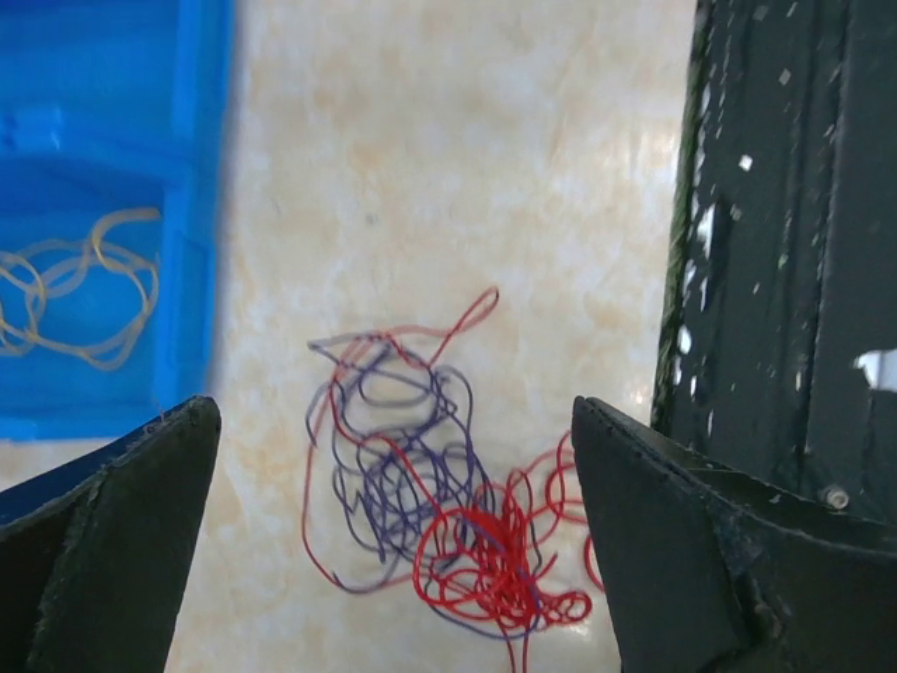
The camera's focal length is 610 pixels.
(1) Where, left or right, would the yellow coil at (97, 253) be in a top-bottom flipped copy of the picture?
Solution: left
(2) If a crop mistakenly cut the part of the blue bin at (2, 118) out of the photo, which half was kept, left or right?
Solution: right
